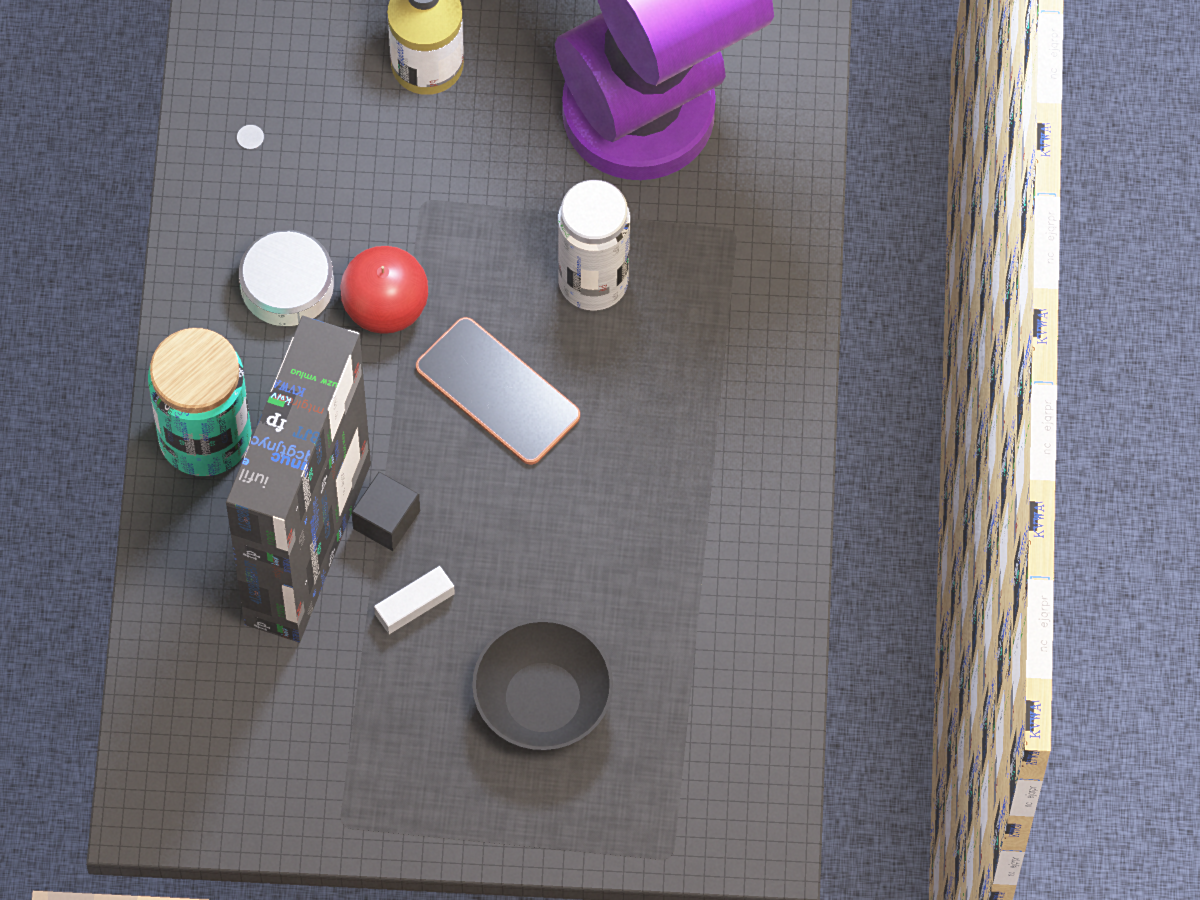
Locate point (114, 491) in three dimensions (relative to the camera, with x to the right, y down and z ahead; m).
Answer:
(-0.523, 0.045, 5.460)

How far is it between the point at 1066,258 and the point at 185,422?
145.1 centimetres

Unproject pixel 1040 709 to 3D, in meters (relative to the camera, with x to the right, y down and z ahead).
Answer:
(0.349, 0.205, 4.013)

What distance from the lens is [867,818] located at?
17.438 ft

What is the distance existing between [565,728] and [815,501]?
0.314 meters

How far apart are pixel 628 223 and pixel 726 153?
0.211 m

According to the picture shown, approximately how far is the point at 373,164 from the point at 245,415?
0.312 metres

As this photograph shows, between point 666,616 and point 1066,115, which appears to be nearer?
point 666,616

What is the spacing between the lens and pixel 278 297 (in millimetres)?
4585

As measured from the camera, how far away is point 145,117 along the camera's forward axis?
18.514 ft

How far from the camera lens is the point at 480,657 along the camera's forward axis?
14.577 ft

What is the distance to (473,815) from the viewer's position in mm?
4423

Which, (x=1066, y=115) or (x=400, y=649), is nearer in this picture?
(x=400, y=649)

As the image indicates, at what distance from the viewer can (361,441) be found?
14.678 ft

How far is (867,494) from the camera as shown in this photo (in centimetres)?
546.4

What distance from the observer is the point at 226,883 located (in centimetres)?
528.1

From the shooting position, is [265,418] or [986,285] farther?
[986,285]
